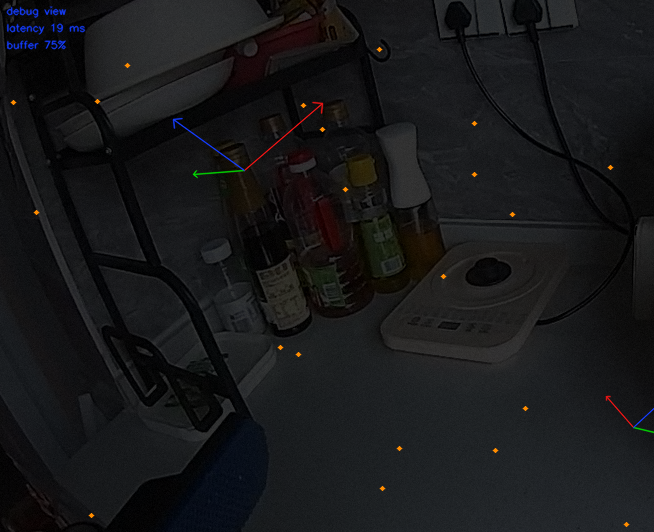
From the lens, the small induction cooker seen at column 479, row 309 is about 0.661 m away.
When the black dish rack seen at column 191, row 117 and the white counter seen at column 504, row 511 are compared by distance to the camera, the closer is the white counter.
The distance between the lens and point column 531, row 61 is 0.651 m.
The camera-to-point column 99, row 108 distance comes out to 0.509 m.
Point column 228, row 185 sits 0.735 m from the camera.
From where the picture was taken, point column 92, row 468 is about 0.666 m away.
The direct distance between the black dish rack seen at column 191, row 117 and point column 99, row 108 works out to 0.101 m.
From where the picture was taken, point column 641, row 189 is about 0.641 m away.
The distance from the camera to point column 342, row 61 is 0.734 m.
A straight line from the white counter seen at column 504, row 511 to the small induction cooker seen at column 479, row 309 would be 0.268 m long.
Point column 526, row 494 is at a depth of 0.448 m.
